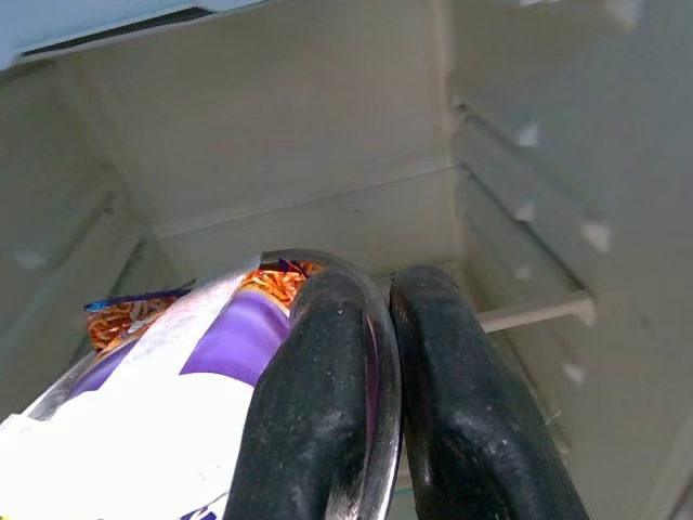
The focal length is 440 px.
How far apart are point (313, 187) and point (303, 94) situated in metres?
0.094

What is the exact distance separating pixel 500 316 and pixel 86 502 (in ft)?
0.771

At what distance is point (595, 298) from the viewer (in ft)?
0.877

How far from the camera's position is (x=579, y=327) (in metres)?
0.294

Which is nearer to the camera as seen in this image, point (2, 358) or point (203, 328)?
point (203, 328)

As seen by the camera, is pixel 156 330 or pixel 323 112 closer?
pixel 156 330

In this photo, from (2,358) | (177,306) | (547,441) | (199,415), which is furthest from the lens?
(2,358)

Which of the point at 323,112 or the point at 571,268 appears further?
the point at 323,112

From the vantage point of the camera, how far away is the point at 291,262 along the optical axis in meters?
0.146

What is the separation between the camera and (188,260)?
1.599ft

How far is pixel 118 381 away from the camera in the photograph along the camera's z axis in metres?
0.128

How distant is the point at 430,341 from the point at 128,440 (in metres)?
0.091

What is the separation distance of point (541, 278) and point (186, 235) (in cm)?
35.1

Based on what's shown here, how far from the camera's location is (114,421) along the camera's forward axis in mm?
118

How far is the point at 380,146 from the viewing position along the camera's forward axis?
0.420 meters

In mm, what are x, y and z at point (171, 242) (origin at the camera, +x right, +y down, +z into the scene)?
(-186, -15, 466)

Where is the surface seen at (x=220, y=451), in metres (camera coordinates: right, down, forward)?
(-0.030, 0.047, 0.104)

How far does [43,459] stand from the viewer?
117 millimetres

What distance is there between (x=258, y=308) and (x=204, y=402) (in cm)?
3.3

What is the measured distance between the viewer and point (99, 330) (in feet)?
0.534

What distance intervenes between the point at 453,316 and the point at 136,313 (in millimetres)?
136

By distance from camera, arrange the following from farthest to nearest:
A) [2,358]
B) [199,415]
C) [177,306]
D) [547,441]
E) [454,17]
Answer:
[454,17] > [2,358] > [177,306] > [199,415] > [547,441]

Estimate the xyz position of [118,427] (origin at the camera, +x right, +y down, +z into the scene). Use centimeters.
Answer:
(-6.1, 4.6, 11.7)
